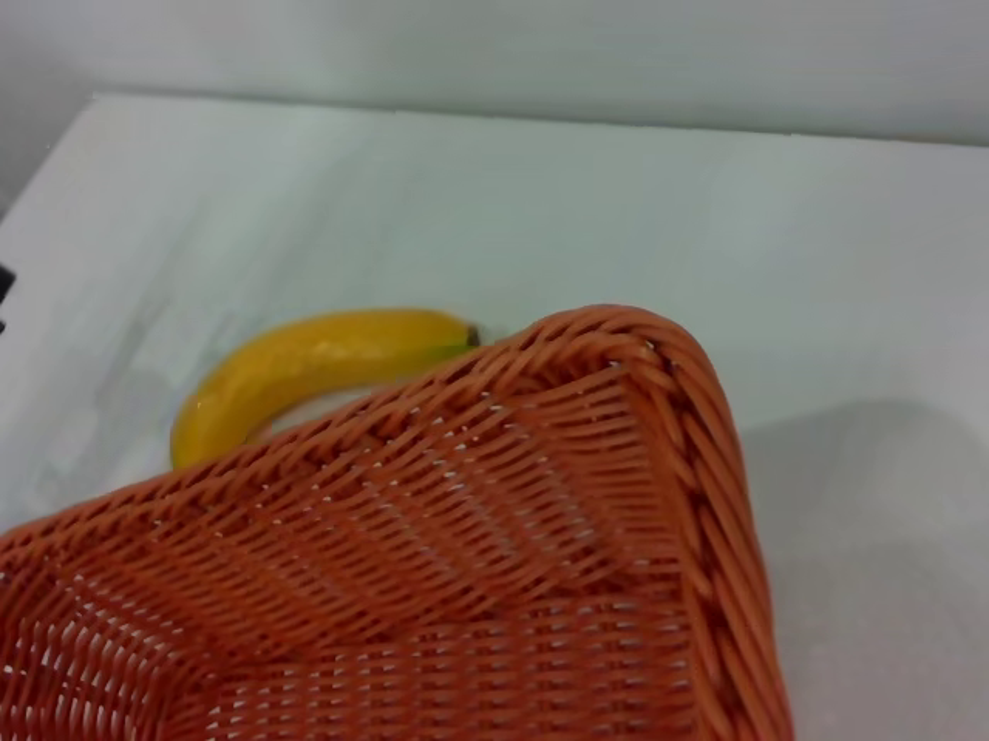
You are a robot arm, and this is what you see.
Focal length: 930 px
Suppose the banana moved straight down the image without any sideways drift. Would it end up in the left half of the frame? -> Yes.
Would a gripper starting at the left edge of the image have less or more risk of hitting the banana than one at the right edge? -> More.
